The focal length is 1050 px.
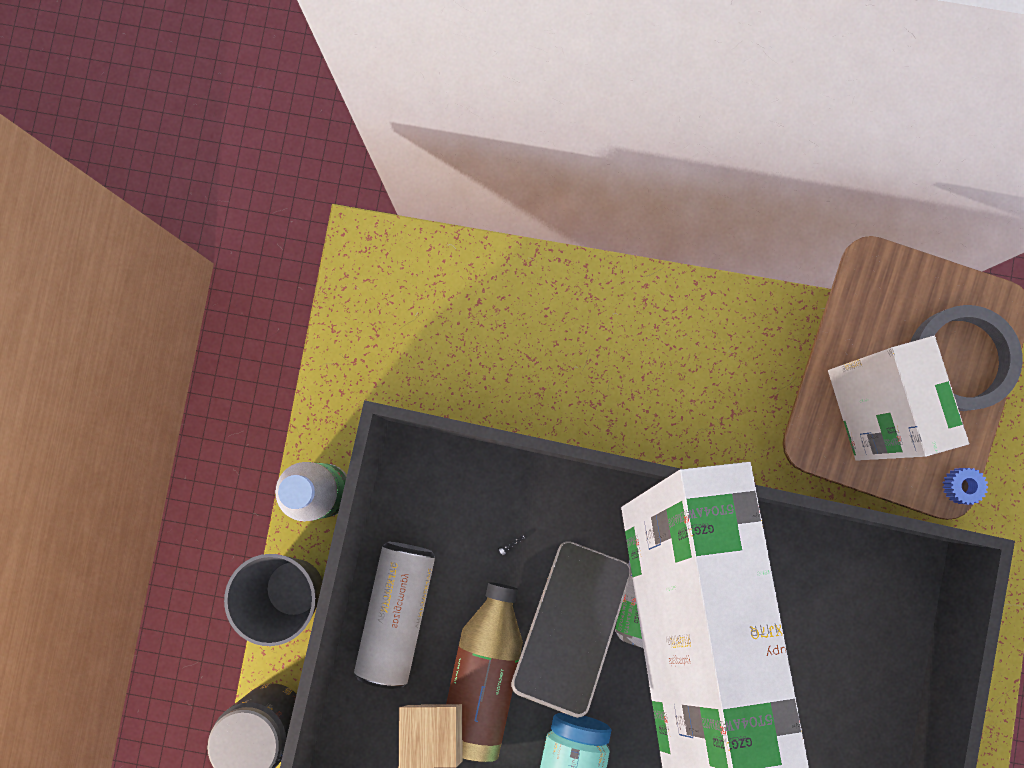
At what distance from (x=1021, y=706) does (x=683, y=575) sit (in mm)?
1114

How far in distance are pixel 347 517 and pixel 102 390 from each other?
575 millimetres

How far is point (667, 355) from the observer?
1.078m

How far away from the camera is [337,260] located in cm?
109.0

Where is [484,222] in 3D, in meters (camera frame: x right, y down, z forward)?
(-0.041, -0.239, 1.548)

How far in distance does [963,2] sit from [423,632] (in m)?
0.729

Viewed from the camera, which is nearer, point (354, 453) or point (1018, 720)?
point (354, 453)

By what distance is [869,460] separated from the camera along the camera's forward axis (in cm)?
99.5

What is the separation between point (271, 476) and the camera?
5.509 feet

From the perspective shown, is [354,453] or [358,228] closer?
[354,453]

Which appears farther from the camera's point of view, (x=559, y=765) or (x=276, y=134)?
(x=276, y=134)

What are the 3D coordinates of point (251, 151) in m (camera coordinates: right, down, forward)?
(-0.430, -0.384, 1.728)

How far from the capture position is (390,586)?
1.005 meters

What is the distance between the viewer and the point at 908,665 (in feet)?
3.426

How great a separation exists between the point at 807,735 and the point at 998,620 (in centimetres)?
22.4

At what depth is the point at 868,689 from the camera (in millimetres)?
1043

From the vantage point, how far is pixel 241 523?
5.488 feet
